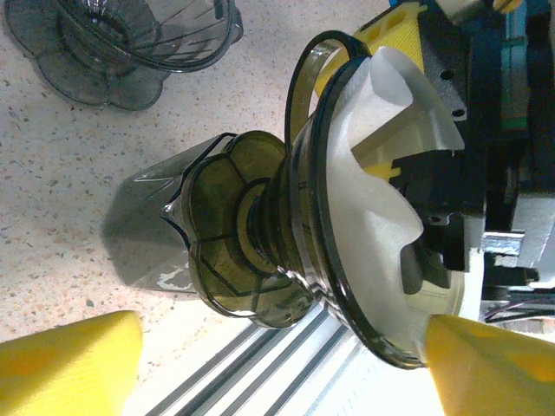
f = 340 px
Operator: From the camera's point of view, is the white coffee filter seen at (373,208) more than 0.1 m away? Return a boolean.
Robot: False
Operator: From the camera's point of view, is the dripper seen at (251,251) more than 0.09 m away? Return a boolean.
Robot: True
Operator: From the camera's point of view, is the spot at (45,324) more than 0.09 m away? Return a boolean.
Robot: True
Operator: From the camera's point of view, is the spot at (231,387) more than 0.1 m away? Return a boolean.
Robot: True
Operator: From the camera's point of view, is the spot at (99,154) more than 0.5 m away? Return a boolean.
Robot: False
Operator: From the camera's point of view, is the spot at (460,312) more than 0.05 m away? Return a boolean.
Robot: True
